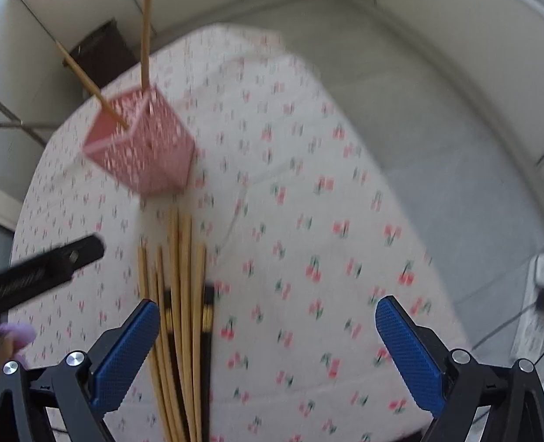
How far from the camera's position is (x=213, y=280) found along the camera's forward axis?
0.23 meters

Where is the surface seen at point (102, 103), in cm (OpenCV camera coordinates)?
(-17.4, -12.2, 21.8)

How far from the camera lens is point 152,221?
0.891 ft

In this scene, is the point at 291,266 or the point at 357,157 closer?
the point at 291,266

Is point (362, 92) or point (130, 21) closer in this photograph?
point (362, 92)

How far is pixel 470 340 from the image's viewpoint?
13.91 inches

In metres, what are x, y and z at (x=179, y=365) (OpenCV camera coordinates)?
(-0.080, 0.126, 0.202)

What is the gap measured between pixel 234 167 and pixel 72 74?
1129 mm

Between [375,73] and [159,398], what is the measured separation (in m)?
0.82

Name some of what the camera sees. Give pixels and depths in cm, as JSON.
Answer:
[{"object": "pink lattice holder", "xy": [144, 146], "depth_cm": 20.8}, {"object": "dark bin", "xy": [98, 48], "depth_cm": 63.6}, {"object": "cherry-print tablecloth", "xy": [308, 218], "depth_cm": 23.1}]

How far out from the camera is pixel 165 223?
10.48 inches

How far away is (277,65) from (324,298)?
305mm

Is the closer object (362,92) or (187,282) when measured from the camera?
(187,282)

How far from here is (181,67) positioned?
1.225ft

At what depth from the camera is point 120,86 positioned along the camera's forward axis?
0.41 metres

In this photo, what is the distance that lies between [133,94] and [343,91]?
1.824 feet

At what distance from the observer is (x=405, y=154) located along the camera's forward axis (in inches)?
20.38

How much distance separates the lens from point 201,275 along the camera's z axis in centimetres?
23.0
